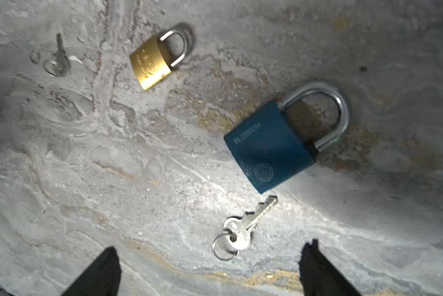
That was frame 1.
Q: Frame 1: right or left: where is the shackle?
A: Right
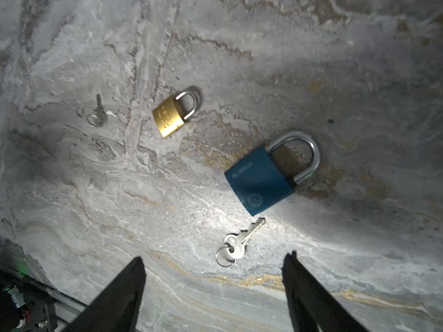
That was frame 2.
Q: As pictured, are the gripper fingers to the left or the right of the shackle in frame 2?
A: Left
